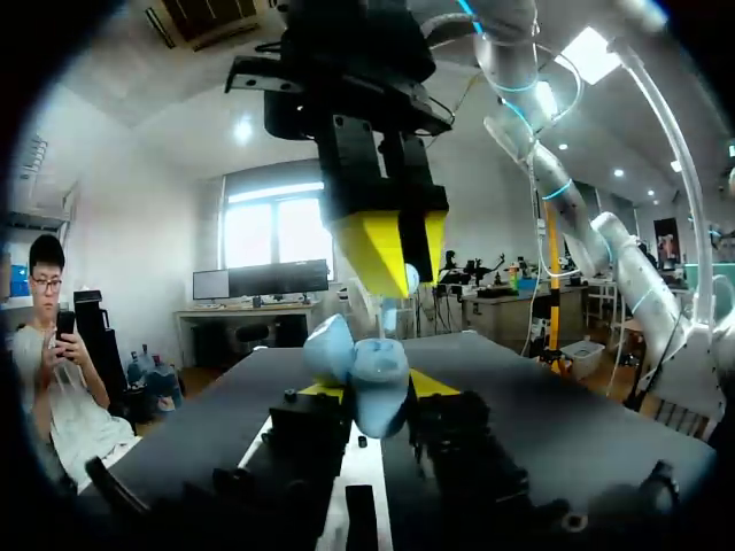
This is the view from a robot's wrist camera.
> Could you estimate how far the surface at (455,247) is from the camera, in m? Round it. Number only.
2.8
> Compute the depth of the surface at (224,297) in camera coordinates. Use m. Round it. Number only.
2.3
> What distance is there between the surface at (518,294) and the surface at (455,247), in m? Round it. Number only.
1.4
